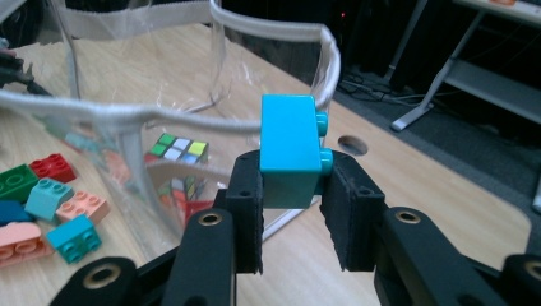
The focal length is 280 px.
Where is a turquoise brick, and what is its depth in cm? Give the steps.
Location: (74, 239)
Edges: (64, 223), (85, 254)
Apparent size = sqrt((85 - 64)**2 + (254 - 223)**2) = 37 px
Physical size ~ 3.5 cm
Depth = focal length * physical size / apparent size = 280 * 3.5 / 37 = 26.5 cm
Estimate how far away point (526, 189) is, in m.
1.480
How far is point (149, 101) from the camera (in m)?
0.448
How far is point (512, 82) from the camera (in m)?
1.552
